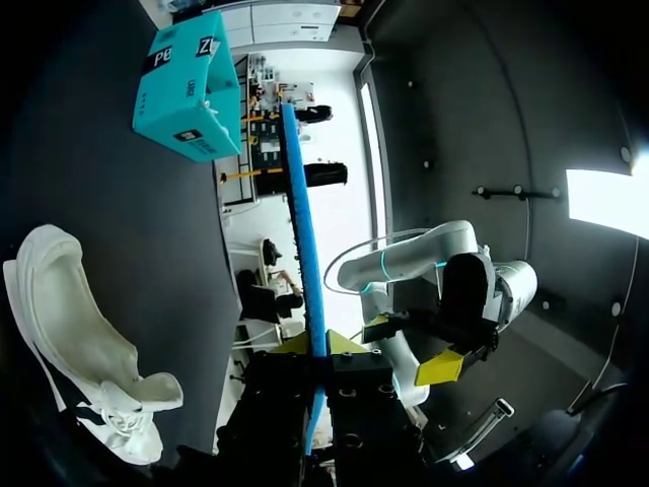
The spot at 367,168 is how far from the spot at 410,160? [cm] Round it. My estimate is 72 centimetres.
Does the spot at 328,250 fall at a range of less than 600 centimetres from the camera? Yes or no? yes
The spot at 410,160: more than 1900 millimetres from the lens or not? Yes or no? yes
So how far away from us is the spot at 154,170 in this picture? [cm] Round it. 33 centimetres from the camera.
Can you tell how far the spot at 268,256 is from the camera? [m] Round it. 2.83 metres, roughly.
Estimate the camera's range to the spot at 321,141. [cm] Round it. I'd say 303 centimetres.
